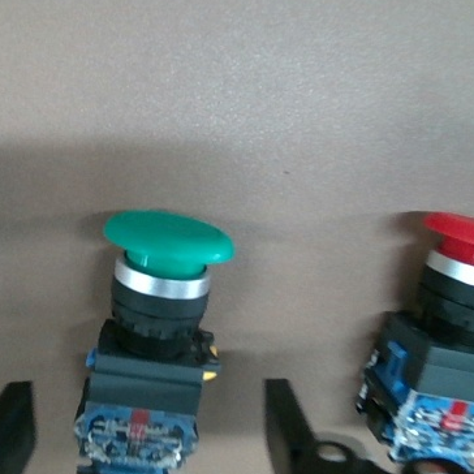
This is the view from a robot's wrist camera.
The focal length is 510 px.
Query: Seen from my wrist camera, is the button at x=159, y=331 above or below my line, and how far? Round it. Tell me briefly.
Result: Should be 3cm up.
